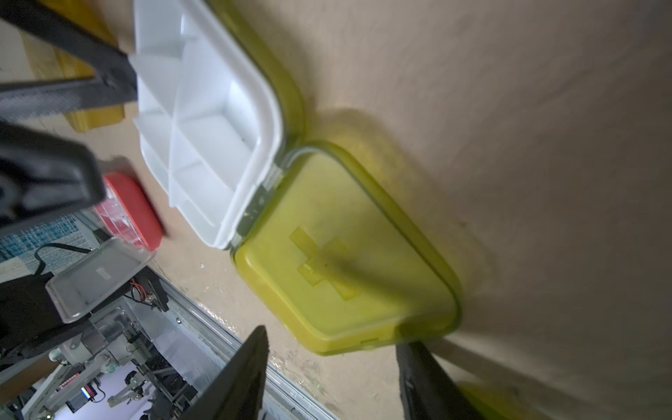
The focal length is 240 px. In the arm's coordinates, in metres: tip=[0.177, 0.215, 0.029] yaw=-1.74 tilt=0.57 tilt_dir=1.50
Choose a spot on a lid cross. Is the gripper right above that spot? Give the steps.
Lid cross: at (324, 267)
Going straight down, the gripper lands at: (356, 306)
Gap right in the picture: about -0.013 m
Gap up in the picture: about 0.021 m
Picture right, in the arm's axes = (cos(yaw), sin(yaw)) = (cos(-1.74), sin(-1.74)) = (-0.168, -0.986)
Picture up, in the arm's axes = (-sin(yaw), cos(yaw)) = (0.986, -0.168)
Move = gap right * picture right + gap up * picture up = -0.013 * (-0.168, -0.986) + 0.021 * (0.986, -0.168) = (0.023, 0.009) m
Target = tip + move = (0.177, 0.215) + (0.023, 0.009) = (0.200, 0.224) m
Length of the move = sqrt(0.023^2 + 0.009^2) = 0.025 m
Lined up (within 0.02 m)? 0.025 >= 0.02, so no
